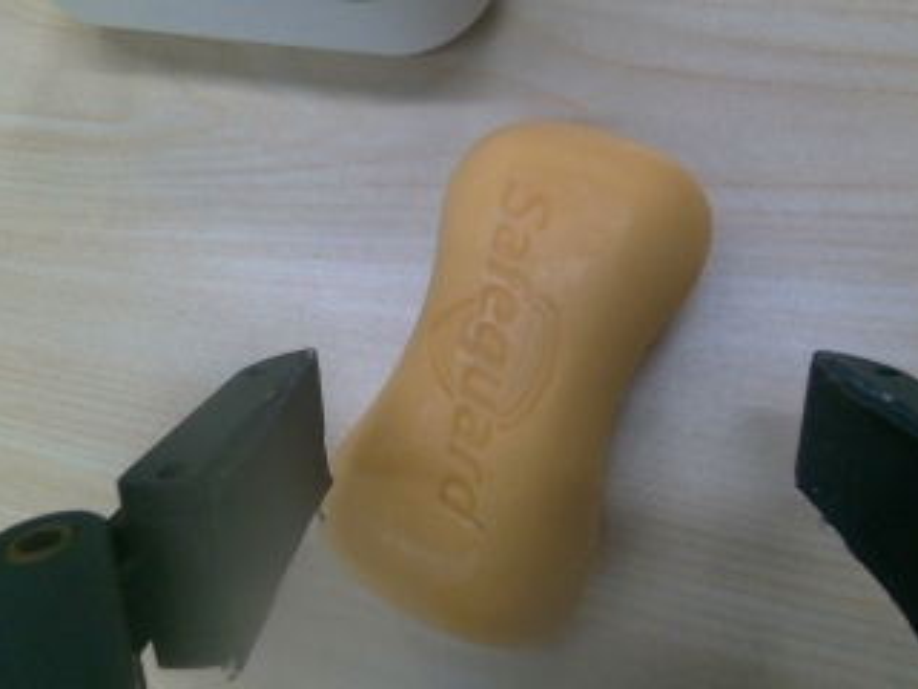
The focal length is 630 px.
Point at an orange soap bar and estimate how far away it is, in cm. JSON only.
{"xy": [572, 248], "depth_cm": 10.4}
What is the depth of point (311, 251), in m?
0.148
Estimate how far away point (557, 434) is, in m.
0.102
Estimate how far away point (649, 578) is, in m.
0.121
